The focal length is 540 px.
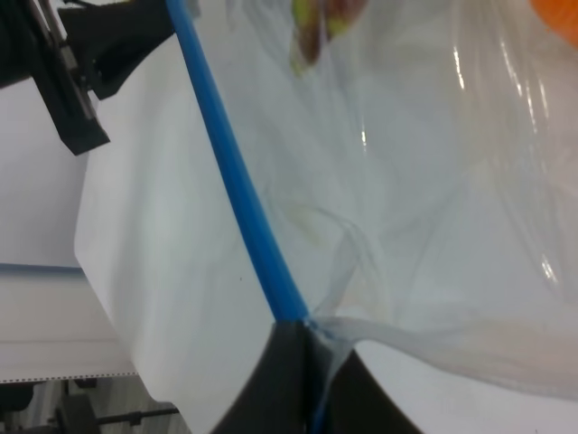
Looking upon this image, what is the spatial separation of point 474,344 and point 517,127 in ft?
0.292

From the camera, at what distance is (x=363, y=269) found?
0.281 metres

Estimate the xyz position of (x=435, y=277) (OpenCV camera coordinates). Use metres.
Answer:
(0.066, 0.025, 0.243)

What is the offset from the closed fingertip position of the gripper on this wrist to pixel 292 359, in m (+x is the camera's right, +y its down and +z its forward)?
(-0.004, -0.006, -0.023)

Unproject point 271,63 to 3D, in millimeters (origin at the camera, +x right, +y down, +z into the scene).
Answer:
(-11, -110, 382)

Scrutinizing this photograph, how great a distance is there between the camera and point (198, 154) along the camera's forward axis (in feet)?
1.540

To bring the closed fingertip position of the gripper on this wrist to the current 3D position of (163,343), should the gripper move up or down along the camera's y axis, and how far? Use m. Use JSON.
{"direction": "down", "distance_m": 0.080}

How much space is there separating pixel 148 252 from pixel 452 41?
1.255 feet

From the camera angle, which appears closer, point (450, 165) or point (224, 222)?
point (450, 165)

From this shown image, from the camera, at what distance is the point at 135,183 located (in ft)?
1.971

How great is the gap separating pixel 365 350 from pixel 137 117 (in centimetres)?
44.0

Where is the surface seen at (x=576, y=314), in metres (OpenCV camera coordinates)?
(0.101, 0.033, 0.192)

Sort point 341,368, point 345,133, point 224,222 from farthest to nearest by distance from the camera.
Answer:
point 224,222, point 345,133, point 341,368

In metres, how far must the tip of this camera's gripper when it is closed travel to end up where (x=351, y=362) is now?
0.025

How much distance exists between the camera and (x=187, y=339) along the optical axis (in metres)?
0.451

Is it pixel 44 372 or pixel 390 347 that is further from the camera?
pixel 44 372

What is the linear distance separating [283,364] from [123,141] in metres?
0.606

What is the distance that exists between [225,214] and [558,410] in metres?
0.277

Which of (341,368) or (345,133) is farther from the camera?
(345,133)

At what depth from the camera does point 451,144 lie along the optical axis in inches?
9.60

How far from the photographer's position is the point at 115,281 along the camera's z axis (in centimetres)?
62.9

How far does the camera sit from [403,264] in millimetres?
261

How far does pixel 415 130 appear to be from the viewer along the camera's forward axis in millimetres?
262

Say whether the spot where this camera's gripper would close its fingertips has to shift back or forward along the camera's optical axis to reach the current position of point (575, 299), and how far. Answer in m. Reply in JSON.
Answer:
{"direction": "forward", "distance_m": 0.073}

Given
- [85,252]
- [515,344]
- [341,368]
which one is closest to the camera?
[341,368]

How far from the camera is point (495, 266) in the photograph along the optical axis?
0.718ft

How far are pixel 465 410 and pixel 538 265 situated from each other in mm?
66
